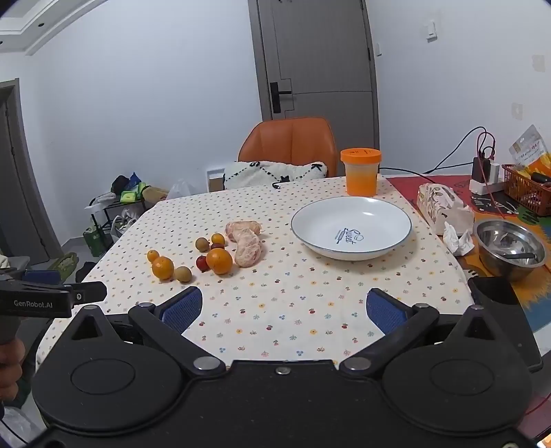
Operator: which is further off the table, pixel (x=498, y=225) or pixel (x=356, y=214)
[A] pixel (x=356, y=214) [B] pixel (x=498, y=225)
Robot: [B]
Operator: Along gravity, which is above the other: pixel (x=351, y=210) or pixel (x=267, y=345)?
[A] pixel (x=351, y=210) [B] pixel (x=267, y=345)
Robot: [A]
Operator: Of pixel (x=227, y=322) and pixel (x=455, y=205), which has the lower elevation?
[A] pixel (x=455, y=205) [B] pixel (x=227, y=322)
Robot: [B]
